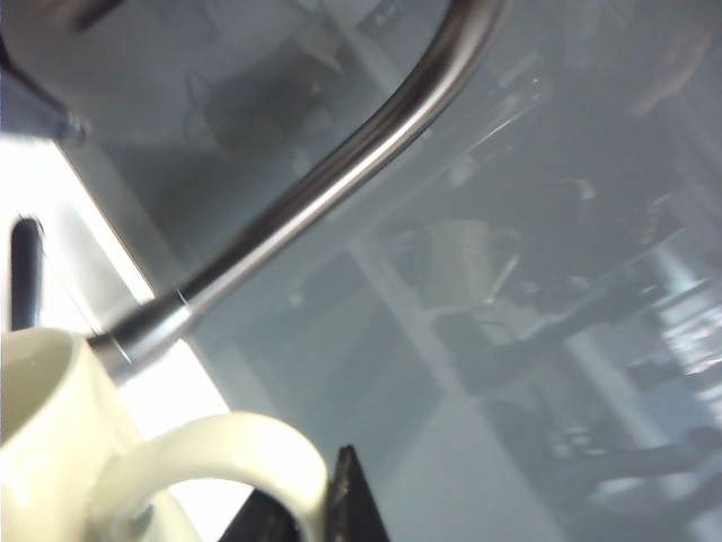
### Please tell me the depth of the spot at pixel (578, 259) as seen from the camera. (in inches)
12.3 inches

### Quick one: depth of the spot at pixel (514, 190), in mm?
317 millimetres

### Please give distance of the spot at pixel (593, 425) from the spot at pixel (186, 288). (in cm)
26.5 centimetres

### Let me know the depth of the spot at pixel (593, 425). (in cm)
32.4 centimetres

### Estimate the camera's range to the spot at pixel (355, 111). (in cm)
34.1 centimetres

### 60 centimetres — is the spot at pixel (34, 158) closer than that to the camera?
yes

